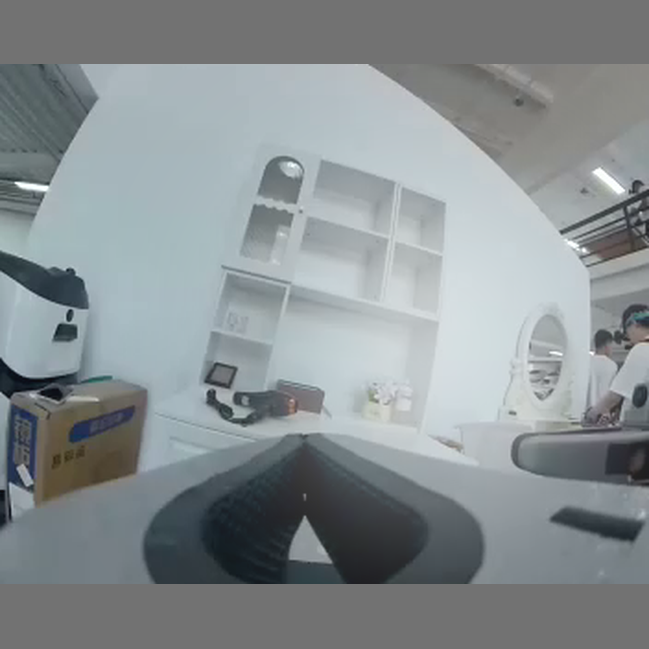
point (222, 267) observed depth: 3.5 feet
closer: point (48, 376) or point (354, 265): point (48, 376)
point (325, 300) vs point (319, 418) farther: point (325, 300)
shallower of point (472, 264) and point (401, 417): point (401, 417)
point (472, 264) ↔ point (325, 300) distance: 3.3 feet
